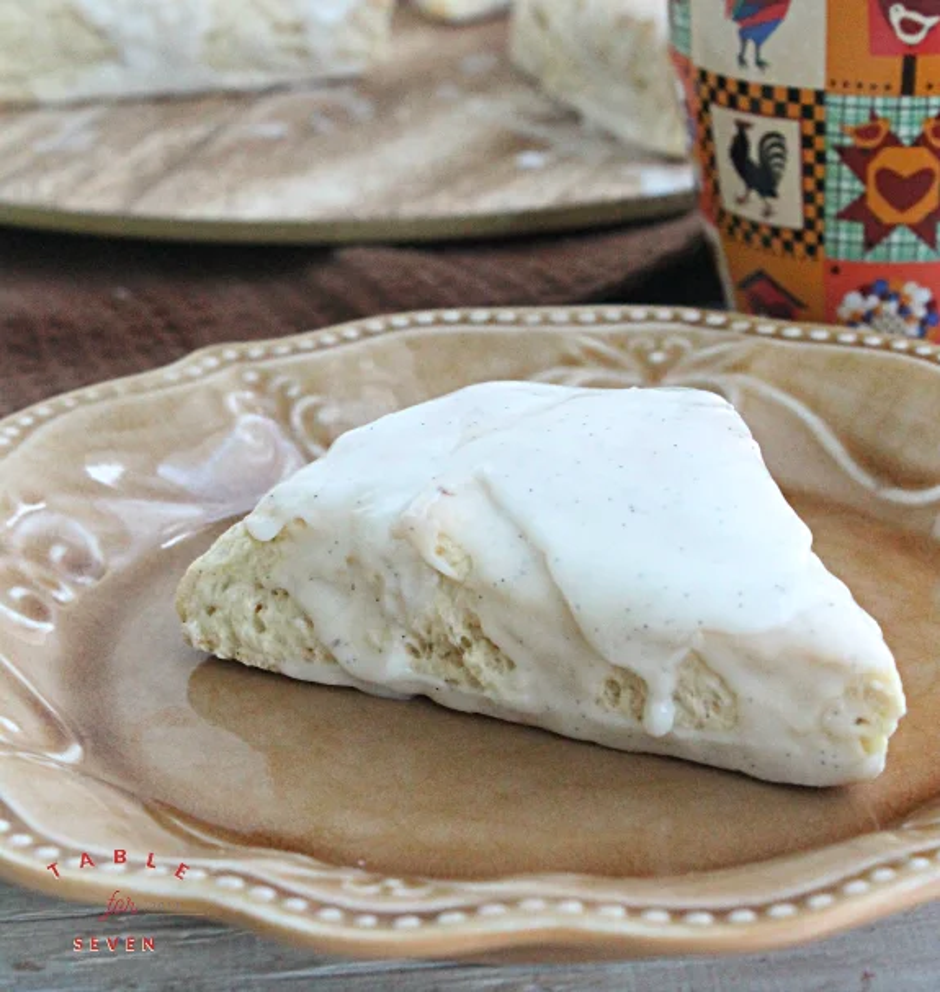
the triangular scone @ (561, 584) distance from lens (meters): 0.337
